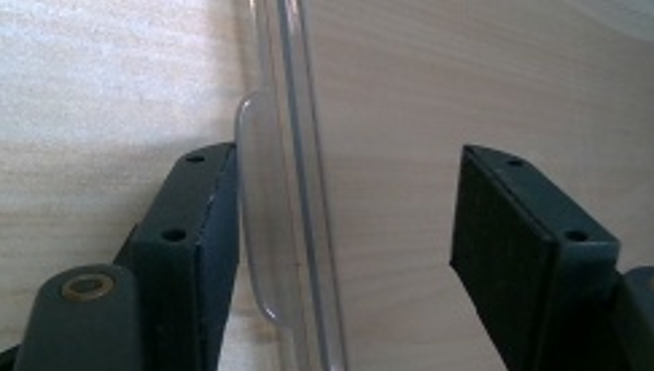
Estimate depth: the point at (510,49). 7.6 in
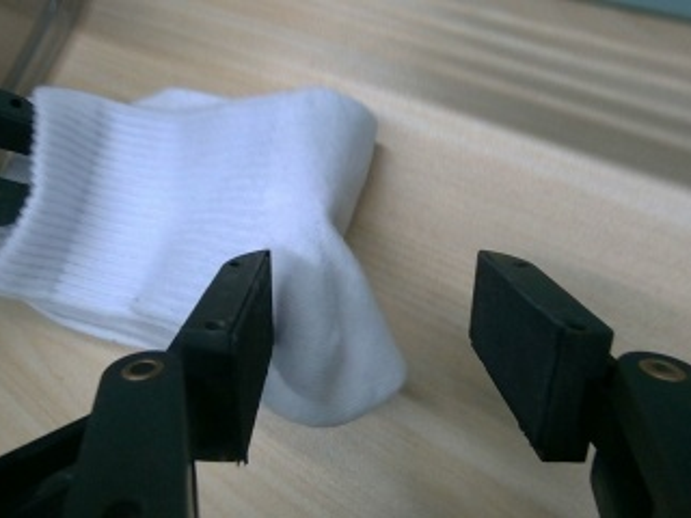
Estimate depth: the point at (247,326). 2.8 in
